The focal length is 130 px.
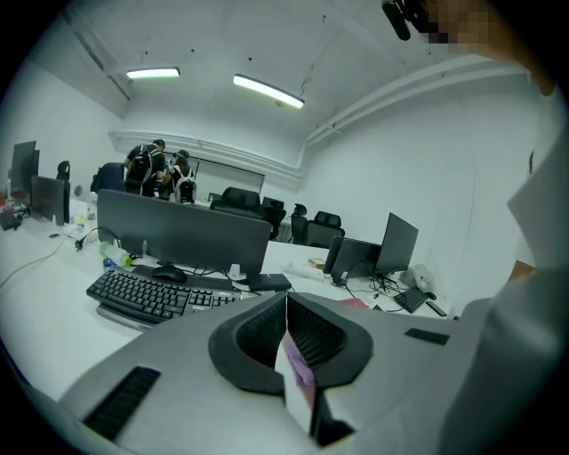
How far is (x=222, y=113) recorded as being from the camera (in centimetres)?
235.5

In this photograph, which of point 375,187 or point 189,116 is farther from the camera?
point 189,116

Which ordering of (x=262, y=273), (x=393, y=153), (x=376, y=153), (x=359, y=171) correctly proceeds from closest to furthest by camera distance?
(x=262, y=273), (x=393, y=153), (x=376, y=153), (x=359, y=171)

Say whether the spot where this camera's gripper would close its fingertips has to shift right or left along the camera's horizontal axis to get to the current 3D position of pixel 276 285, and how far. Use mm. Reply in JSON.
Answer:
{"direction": "left", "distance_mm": 43}

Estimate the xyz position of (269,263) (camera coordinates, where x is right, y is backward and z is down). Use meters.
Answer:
(-0.091, -0.762, 0.213)

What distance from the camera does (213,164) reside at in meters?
3.006

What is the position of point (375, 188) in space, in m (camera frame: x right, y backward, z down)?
(1.206, -1.563, -0.513)

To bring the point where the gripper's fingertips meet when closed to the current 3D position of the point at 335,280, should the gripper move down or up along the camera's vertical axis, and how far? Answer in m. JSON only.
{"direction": "down", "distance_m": 0.236}

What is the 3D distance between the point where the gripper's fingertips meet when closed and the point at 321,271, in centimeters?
70.0

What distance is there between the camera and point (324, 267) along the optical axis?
2.455 feet

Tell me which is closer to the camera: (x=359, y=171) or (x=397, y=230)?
(x=397, y=230)

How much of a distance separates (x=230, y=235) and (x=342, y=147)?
2.724 metres

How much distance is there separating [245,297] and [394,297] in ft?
2.590

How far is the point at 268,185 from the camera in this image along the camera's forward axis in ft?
11.358

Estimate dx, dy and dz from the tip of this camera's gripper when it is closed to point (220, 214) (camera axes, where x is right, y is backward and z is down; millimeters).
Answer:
(-250, -356, -100)

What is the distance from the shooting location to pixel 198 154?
2724 millimetres

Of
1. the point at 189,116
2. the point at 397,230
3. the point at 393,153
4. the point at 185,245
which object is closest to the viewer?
the point at 185,245

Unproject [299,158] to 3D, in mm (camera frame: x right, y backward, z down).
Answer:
(329, -3000, -1645)

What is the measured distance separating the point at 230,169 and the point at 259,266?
10.987 feet

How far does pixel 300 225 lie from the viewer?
2044 millimetres

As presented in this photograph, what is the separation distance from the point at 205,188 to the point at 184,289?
3.476 metres

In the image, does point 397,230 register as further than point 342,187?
No

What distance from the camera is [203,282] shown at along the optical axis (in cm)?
39.6

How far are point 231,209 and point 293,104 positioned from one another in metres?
2.022

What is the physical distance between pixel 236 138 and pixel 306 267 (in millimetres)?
3177

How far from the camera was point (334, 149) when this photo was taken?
8.156ft

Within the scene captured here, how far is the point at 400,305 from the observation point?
537 millimetres
